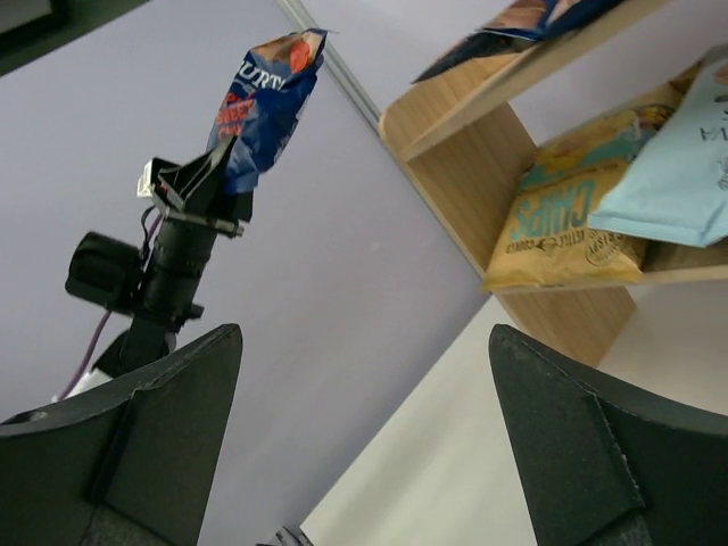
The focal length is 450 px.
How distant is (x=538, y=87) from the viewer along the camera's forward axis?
0.718m

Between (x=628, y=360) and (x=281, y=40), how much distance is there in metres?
0.603

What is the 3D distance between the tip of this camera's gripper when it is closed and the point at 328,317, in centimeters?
79.2

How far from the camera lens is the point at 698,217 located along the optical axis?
1.082 feet

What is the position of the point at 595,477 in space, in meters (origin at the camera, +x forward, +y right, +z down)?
(0.082, 0.042, 0.037)

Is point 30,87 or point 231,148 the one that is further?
point 30,87

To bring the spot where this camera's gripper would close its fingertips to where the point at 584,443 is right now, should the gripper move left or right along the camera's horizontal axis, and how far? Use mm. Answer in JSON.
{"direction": "right", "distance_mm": 44}

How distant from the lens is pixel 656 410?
0.253ft

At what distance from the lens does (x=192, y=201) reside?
41.6cm

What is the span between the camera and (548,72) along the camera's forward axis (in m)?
0.341

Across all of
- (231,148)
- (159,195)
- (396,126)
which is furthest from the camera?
(396,126)

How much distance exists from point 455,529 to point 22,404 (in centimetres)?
68.9

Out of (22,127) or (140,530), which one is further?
(22,127)

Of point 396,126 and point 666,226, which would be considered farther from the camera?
point 396,126

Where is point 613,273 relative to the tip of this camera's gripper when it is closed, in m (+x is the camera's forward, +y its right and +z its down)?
(0.249, 0.222, -0.023)

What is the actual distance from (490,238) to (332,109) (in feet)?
1.853

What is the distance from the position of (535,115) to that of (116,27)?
0.769 meters

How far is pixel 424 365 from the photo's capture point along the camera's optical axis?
1027 mm

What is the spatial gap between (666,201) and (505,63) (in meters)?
0.319

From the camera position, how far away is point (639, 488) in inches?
2.69

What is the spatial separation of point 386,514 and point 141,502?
27.56 inches

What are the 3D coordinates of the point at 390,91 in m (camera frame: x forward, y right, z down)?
(0.945, 0.047, -0.397)

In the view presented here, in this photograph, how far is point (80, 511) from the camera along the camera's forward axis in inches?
2.66

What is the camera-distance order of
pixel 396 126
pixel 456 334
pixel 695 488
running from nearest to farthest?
pixel 695 488, pixel 396 126, pixel 456 334

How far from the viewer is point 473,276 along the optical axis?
3.651 ft

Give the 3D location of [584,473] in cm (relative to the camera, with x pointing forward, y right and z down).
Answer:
(8.6, 4.2, 3.8)

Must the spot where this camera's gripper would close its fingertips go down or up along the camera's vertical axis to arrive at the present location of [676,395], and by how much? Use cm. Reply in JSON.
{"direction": "down", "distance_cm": 12.2}
